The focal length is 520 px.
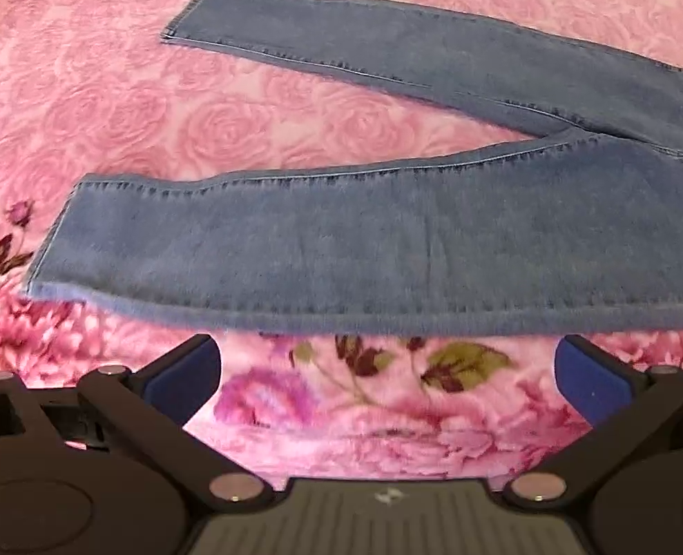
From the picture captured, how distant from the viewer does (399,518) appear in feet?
0.196

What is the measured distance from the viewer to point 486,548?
53 mm

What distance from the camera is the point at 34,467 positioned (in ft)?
0.209

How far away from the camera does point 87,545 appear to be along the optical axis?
52 mm

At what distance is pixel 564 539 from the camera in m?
0.053

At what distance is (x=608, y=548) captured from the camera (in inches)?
1.94

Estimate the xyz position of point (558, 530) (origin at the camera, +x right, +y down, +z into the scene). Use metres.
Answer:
(0.026, 0.032, 0.055)

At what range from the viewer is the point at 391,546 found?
55 mm

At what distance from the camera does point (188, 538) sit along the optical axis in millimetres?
56

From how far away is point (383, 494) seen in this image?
0.064m
